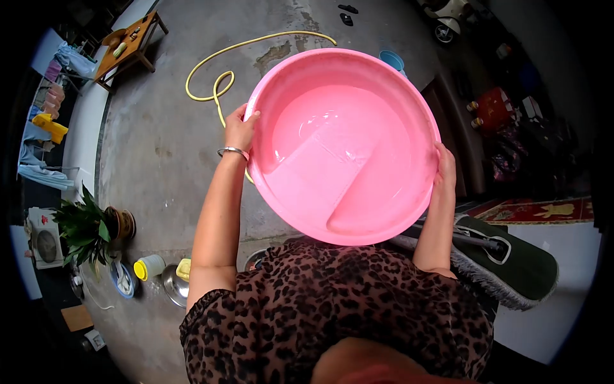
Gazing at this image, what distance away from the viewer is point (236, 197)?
1.139 ft

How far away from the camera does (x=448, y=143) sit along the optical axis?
1.275 metres

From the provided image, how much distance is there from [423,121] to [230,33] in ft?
7.830

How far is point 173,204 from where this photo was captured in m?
1.449

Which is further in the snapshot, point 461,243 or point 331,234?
point 461,243

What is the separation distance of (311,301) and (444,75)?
5.629 ft

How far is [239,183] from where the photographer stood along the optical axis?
351 millimetres

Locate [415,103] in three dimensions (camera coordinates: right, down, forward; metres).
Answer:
(0.307, -0.222, 0.464)

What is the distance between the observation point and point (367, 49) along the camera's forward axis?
1.732m

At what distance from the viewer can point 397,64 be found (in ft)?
4.630

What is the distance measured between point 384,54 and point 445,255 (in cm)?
172.5

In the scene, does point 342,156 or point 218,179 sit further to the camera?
point 342,156

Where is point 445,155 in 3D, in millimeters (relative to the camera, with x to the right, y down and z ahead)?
(322, -61, 375)

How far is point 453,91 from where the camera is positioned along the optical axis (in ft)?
3.519

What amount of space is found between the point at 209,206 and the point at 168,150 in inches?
66.05

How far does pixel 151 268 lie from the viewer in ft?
3.587

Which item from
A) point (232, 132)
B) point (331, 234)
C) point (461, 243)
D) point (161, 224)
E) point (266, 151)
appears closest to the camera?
point (232, 132)

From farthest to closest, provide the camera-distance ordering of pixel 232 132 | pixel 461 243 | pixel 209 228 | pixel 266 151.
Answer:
pixel 461 243
pixel 266 151
pixel 232 132
pixel 209 228

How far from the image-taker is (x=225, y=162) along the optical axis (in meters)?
0.326

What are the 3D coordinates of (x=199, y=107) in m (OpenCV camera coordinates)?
(-1.053, -0.718, 1.612)

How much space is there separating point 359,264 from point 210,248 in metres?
0.250

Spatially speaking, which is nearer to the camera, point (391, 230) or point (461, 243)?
point (391, 230)

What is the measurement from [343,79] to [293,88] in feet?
0.499
